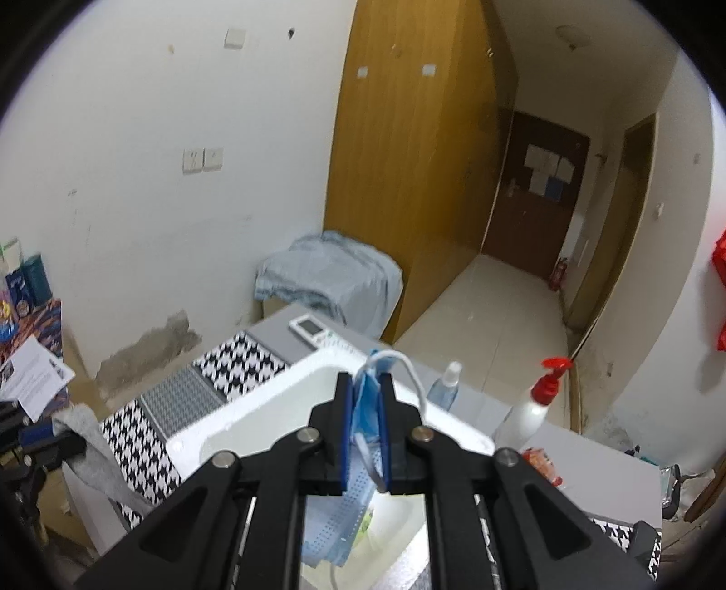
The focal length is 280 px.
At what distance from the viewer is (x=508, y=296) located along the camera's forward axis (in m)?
2.586

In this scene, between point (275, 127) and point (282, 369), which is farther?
point (275, 127)

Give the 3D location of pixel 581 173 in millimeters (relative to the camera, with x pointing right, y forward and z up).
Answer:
(2662, 2313, 1658)

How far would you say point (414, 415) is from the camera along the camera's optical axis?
0.093 m

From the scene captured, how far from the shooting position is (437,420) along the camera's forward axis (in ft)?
0.653

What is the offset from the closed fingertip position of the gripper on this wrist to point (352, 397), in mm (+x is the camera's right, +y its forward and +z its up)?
(-5, -22, 1)

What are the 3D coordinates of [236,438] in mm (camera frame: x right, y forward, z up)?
(-96, 177, -97)

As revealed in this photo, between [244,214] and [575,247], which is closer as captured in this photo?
[244,214]

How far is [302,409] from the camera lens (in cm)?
23.3

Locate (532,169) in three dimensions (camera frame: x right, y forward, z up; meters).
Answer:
(2.117, 2.682, 1.743)

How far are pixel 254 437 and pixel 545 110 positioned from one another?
4.021 metres

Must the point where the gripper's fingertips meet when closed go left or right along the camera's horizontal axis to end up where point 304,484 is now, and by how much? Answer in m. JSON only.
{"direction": "left", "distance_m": 0.018}

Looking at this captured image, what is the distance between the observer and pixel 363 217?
1.444m

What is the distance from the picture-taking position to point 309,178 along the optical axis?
1.338m

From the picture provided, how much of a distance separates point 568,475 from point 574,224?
3554 mm

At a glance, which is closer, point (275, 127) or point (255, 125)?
point (255, 125)

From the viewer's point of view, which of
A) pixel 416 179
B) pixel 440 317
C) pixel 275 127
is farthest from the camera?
pixel 440 317

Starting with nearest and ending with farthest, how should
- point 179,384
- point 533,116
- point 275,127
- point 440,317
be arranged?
point 179,384 < point 275,127 < point 440,317 < point 533,116

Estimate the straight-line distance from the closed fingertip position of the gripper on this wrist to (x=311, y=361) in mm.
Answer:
119

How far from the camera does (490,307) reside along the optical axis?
230.1 centimetres

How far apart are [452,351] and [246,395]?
170.3 centimetres

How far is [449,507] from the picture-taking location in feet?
0.169

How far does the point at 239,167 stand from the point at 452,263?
1.831 meters

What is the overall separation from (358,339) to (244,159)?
3.125 feet

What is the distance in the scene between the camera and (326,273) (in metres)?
1.239

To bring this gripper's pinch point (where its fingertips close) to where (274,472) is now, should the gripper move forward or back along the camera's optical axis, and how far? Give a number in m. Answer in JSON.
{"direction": "back", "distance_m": 0.067}

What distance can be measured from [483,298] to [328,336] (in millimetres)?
2277
